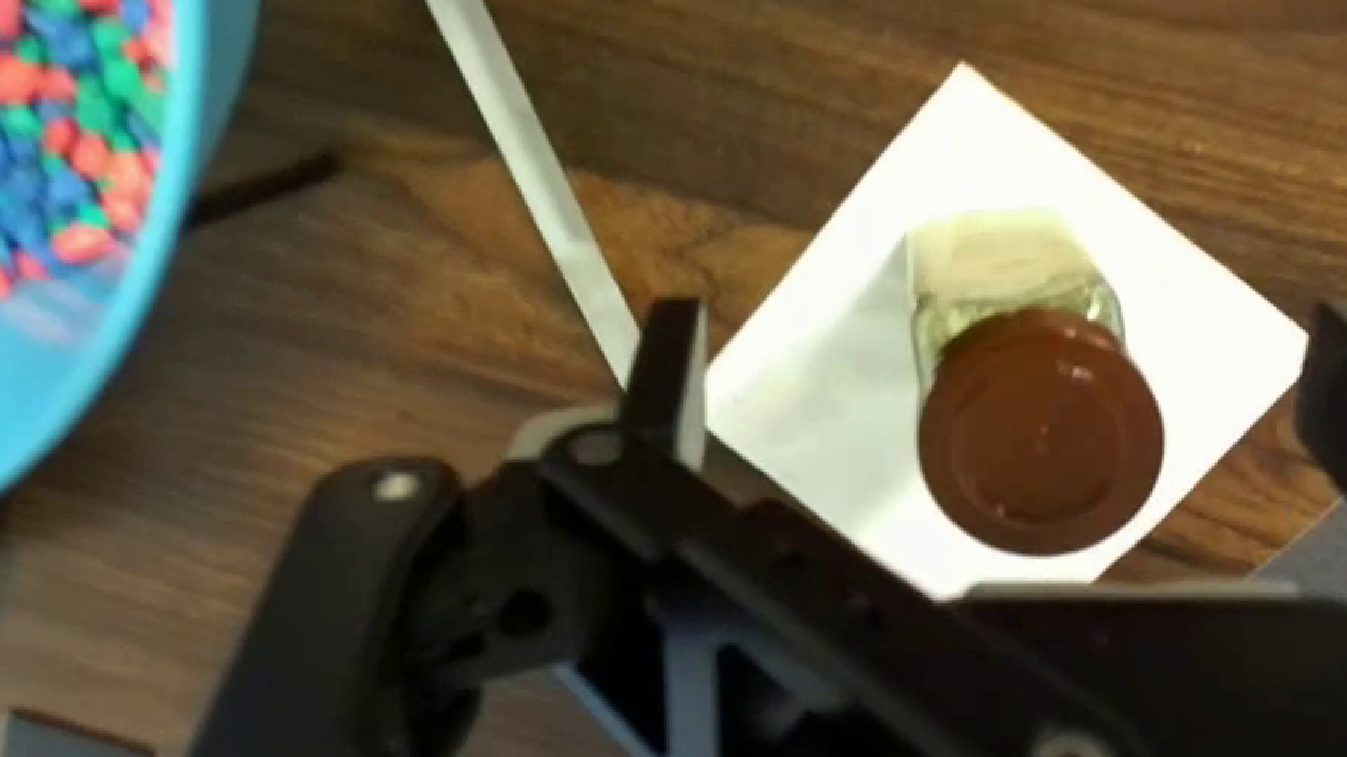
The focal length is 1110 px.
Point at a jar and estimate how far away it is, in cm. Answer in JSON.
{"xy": [1042, 435], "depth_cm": 19.7}
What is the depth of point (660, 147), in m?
0.303
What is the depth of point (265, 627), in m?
0.089
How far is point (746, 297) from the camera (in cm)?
31.0
